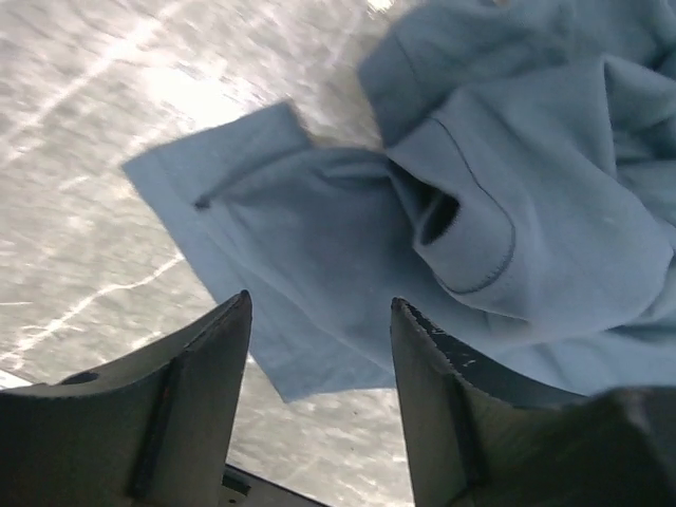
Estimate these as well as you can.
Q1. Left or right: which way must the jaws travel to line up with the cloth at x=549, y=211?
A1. Hmm, right.

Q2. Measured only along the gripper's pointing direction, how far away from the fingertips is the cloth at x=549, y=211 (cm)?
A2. The cloth at x=549, y=211: 3.9 cm.

